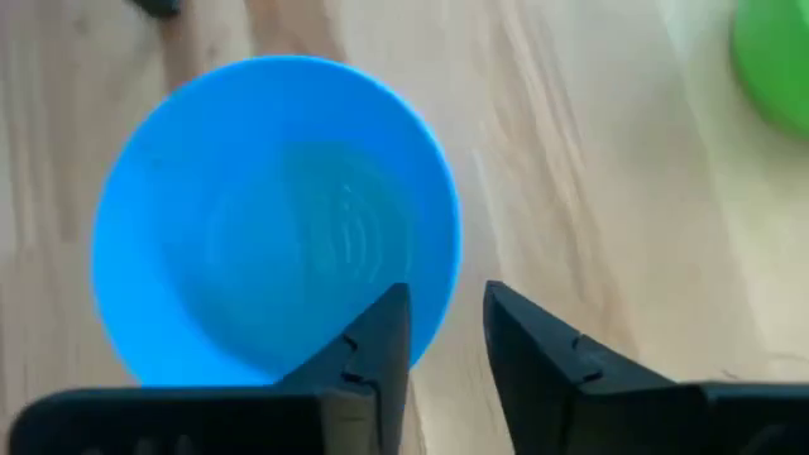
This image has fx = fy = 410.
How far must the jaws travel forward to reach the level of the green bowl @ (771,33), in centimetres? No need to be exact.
7 centimetres
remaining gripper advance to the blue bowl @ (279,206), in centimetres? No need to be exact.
6 centimetres
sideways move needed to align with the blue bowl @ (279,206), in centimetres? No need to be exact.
6 centimetres to the left
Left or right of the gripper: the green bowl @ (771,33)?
right
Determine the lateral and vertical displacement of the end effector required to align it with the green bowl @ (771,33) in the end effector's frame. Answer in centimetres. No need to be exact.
12 centimetres to the right and 7 centimetres up
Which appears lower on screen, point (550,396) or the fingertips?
point (550,396)
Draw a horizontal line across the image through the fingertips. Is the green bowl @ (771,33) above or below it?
above
